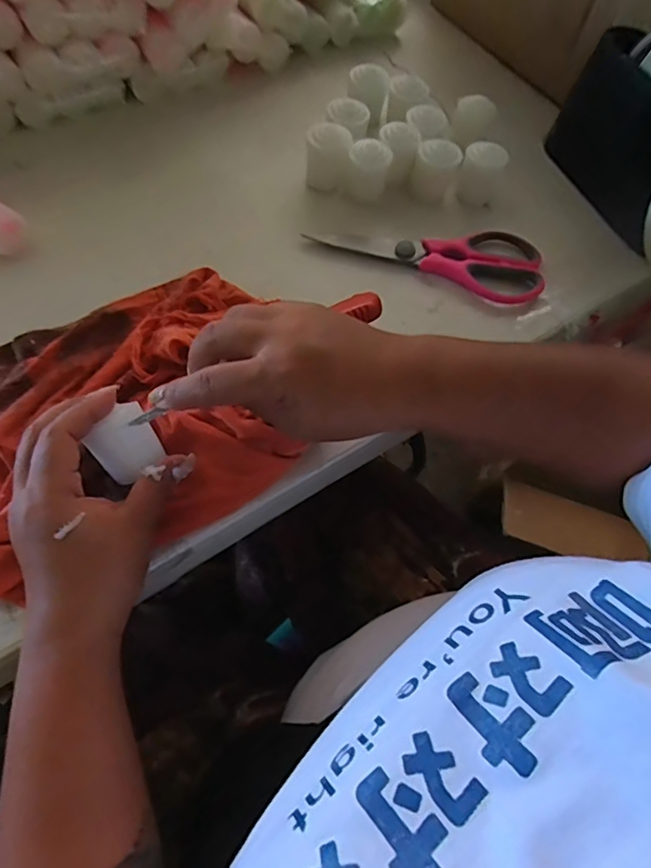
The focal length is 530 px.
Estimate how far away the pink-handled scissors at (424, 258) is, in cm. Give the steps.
Edge pixels: (311, 241), (529, 241)
True span parallel to the image plane ≈ 18.7 cm
Span in pixels = 529 - 311 = 218 px
Depth = focal length · true span / span in pixels = 530 · 18.7 / 218 = 45.5 cm
